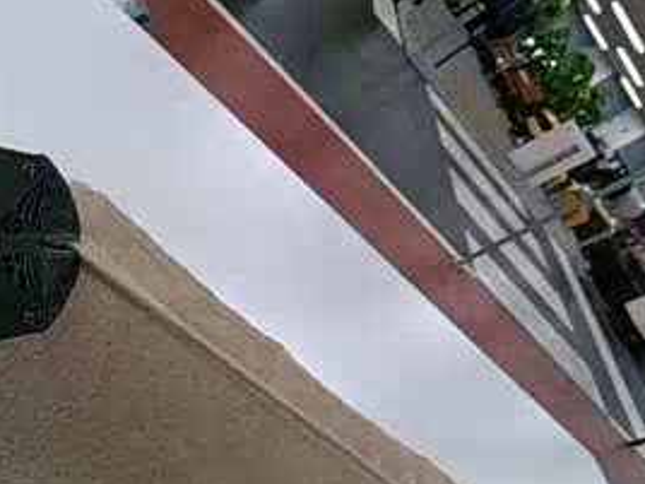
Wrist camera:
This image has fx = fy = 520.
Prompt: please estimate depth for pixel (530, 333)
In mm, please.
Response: ~4387 mm

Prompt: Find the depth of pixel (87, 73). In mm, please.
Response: ~387 mm

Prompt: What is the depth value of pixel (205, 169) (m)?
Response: ~0.455 m

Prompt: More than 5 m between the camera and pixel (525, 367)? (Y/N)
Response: N

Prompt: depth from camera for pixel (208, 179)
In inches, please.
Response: ~17.7 in

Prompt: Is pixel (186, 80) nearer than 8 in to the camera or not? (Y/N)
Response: N

